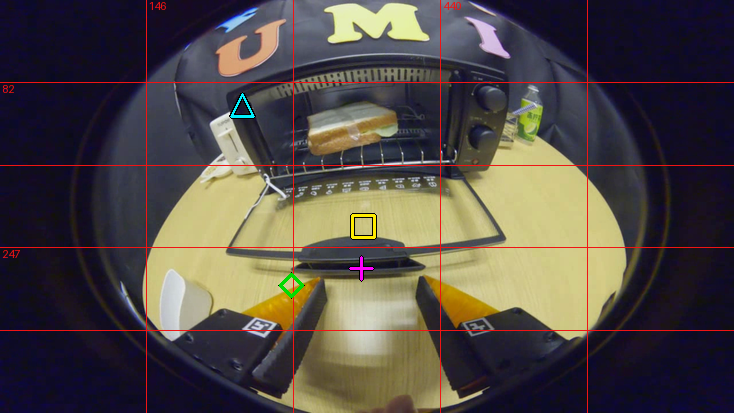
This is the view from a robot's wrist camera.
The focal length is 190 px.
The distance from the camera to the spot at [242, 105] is 137 mm.
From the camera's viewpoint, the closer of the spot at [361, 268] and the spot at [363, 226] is the spot at [361, 268].
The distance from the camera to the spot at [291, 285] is 153 mm.
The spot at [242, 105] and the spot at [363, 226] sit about 218 mm from each other.
